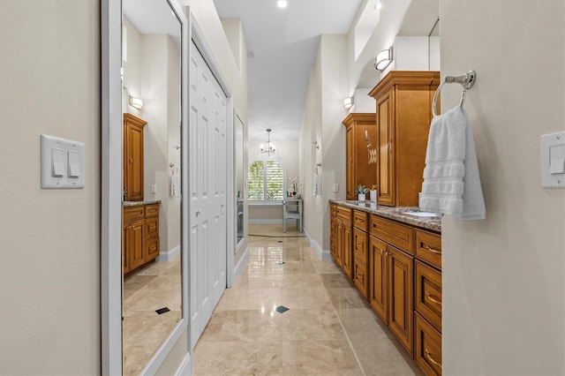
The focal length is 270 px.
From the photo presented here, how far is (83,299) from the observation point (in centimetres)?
75

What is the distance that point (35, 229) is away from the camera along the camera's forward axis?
608mm

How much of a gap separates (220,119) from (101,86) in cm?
185

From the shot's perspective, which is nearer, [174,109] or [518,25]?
[518,25]

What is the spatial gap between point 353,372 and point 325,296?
1.12m

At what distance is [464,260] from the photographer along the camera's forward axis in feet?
3.16

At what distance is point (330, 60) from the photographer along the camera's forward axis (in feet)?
13.5

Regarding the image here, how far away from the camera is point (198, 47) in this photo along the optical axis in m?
1.91

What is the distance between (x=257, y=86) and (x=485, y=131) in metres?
5.46

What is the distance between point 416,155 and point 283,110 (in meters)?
5.17

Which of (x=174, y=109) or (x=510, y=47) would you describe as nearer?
(x=510, y=47)

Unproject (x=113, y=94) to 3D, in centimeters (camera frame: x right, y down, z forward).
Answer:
(-53, -29, 84)

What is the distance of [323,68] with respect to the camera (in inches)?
161

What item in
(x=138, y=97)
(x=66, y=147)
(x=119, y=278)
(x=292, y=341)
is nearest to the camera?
(x=66, y=147)

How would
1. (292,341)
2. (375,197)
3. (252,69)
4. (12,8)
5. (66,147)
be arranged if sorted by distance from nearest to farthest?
(12,8) < (66,147) < (292,341) < (375,197) < (252,69)

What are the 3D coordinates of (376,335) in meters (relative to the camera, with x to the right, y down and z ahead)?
(0.68, 1.06, 1.94)

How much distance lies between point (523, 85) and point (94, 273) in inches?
51.3

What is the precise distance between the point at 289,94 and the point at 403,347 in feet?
18.3

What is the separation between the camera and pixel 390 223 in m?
1.87

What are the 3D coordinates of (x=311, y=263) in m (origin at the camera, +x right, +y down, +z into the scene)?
(0.42, 1.09, 3.91)

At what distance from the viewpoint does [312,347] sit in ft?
5.93

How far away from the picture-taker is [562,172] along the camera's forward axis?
601mm

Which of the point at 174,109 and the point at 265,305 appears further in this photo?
the point at 265,305
